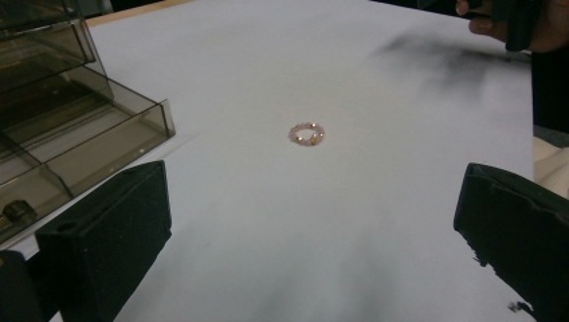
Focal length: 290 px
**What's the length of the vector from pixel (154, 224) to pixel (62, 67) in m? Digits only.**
0.198

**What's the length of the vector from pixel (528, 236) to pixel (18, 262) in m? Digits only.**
0.101

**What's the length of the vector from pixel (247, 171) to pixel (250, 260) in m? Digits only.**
0.067

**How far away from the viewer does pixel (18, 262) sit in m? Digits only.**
0.049

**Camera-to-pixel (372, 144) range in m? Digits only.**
0.230

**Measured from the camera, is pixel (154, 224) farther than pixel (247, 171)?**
No

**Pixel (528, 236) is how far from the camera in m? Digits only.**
0.065

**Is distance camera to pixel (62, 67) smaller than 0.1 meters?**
No

